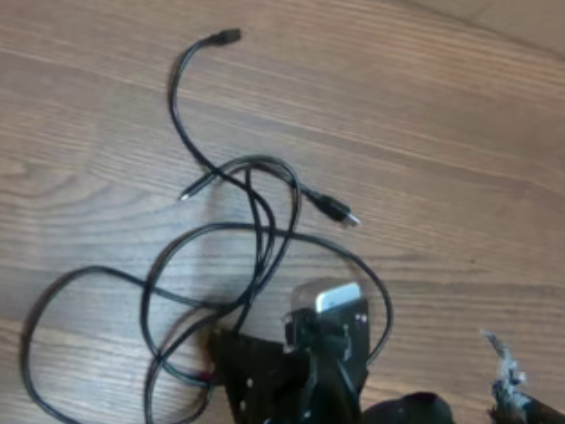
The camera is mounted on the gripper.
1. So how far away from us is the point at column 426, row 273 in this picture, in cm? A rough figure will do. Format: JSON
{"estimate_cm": 58}
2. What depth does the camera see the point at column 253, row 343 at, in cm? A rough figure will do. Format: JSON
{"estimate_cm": 43}
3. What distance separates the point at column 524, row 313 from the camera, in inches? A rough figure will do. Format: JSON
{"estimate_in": 24}
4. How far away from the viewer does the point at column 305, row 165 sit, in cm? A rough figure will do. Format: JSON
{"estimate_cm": 54}
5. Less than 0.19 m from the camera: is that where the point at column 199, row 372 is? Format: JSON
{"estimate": false}
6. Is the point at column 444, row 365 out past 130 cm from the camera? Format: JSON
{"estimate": false}
